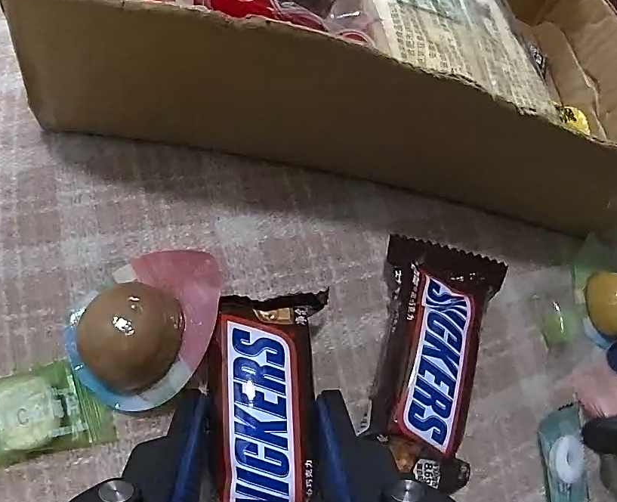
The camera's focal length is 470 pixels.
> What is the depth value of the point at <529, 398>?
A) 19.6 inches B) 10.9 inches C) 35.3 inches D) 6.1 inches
D
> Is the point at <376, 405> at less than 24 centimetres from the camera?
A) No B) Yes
B
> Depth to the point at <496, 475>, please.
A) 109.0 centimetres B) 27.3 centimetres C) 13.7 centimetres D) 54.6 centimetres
C
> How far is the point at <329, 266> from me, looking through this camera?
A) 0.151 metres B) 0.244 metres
A
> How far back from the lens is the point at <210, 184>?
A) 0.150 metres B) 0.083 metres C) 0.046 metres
A
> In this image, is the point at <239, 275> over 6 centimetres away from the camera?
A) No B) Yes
B
